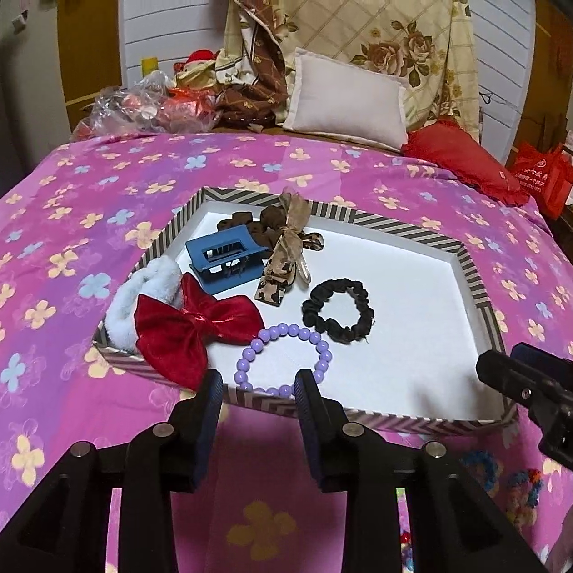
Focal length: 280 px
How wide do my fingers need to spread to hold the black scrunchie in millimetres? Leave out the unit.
62
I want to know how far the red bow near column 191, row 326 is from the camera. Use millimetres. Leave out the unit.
178
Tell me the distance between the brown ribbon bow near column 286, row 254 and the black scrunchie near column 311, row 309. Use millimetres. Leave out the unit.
52
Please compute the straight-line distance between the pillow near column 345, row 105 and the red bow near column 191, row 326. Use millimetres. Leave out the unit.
863
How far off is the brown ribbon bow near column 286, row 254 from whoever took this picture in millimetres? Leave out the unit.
238
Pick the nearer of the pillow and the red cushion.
red cushion
